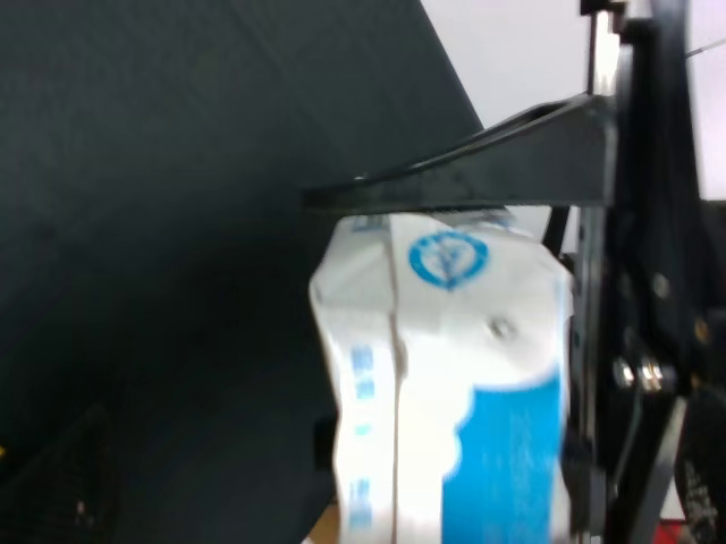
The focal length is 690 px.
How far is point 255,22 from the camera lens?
452mm

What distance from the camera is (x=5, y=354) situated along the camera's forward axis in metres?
0.308

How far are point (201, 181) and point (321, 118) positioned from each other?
127 mm

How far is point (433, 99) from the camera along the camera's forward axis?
24.80 inches

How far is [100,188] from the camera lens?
13.65 inches

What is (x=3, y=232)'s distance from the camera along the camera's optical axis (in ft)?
1.018

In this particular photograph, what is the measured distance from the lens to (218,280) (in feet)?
1.325

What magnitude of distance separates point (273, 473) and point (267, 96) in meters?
0.240

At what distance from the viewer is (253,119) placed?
1.427ft

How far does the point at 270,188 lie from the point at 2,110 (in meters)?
0.163

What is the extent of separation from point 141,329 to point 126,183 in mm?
77

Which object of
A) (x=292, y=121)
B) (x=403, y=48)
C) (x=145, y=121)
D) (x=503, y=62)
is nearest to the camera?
(x=145, y=121)

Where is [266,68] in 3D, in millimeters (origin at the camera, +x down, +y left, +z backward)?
(-136, 68, -453)

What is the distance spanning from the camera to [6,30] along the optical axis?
32.6cm

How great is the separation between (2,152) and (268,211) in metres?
0.160

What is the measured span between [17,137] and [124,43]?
85 mm

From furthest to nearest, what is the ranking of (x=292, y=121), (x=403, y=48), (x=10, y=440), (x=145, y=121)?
(x=403, y=48), (x=292, y=121), (x=145, y=121), (x=10, y=440)

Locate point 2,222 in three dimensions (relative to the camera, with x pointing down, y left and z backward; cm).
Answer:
(-2.4, 16.4, -31.0)

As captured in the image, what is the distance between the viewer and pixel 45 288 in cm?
32.4

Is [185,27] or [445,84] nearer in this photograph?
[185,27]

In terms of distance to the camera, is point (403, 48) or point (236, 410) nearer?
point (236, 410)

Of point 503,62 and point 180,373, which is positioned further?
point 503,62

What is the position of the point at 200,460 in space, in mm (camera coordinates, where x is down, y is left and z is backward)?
(103, 94, -385)
